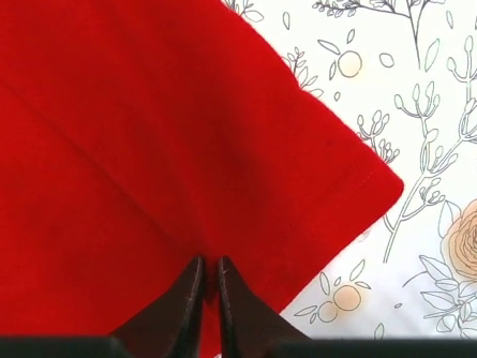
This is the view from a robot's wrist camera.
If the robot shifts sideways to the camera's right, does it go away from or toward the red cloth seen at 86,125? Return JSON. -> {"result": "away from"}
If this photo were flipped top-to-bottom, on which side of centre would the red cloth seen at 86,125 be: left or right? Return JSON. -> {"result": "left"}
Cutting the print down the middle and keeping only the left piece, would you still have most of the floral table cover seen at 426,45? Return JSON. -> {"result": "no"}
